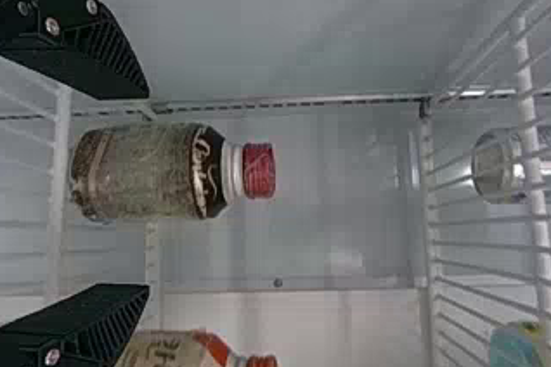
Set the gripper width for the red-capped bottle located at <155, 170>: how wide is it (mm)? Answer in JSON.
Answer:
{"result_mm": 59}
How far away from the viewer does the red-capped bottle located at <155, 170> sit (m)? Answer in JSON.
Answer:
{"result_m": 0.230}
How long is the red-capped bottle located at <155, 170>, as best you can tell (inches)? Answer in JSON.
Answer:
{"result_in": 5.0}
